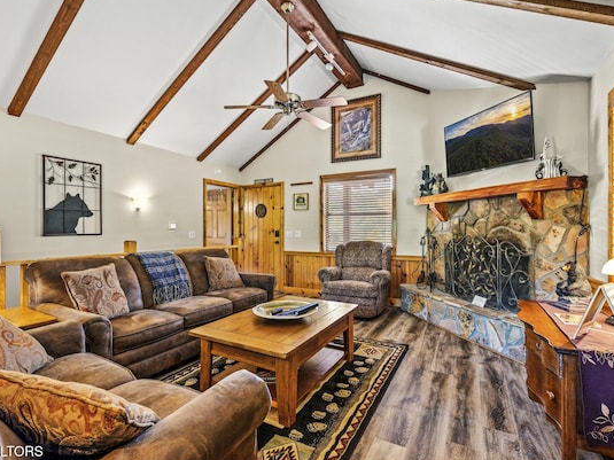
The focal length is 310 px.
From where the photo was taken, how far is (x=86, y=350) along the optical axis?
6.72 ft

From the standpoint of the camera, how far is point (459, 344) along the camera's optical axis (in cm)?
320

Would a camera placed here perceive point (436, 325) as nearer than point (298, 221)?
Yes

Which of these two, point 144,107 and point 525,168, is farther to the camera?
point 144,107

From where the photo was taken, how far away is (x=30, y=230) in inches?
136

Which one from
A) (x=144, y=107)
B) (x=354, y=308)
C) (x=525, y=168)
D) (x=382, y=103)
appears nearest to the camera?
(x=354, y=308)

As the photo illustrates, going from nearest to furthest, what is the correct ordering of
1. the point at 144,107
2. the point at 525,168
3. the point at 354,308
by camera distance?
the point at 354,308 → the point at 525,168 → the point at 144,107

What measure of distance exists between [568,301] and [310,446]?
2.32 meters

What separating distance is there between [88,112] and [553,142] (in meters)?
5.13

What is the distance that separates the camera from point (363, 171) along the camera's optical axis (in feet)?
17.1

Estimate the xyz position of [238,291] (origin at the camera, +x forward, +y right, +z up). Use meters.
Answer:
(3.61, -0.80, -0.72)

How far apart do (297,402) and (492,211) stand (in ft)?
9.92

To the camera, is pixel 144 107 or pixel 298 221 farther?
pixel 298 221

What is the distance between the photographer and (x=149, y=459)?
2.59 ft

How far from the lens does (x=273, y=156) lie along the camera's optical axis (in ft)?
20.1

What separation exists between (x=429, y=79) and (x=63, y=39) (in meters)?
4.14

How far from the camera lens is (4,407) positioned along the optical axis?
0.81 metres

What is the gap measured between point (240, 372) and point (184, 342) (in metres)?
1.79

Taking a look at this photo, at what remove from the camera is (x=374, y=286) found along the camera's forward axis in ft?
13.6

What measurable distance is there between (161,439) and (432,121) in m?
4.87

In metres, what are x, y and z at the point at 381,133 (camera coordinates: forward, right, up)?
(5.09, 1.22, 1.57)

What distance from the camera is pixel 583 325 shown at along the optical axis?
173 centimetres

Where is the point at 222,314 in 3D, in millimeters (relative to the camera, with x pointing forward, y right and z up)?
(3152, -860, -860)
